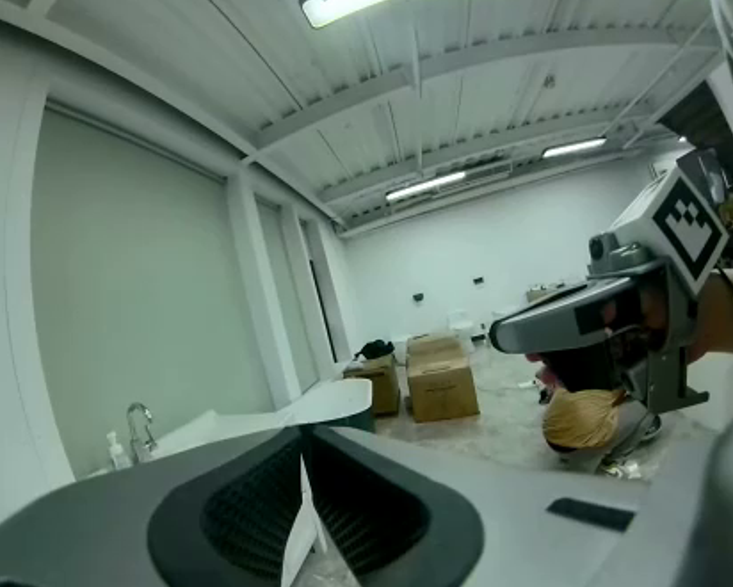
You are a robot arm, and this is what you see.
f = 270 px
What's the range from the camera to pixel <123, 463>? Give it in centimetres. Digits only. 58.5
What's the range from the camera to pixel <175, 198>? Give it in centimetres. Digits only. 145.6
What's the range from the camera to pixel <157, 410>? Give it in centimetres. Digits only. 100.1
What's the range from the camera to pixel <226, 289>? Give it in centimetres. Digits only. 183.3
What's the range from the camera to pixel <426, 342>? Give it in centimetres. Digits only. 300.1
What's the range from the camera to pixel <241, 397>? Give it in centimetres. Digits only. 168.8
